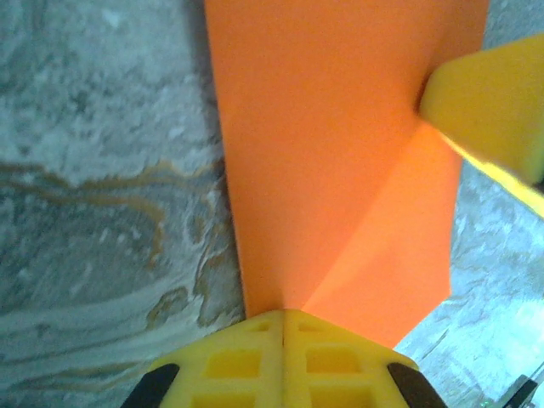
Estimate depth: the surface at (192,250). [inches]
2.7 inches.
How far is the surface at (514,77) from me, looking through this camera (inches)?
2.9 inches.
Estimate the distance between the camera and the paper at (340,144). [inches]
3.3 inches.
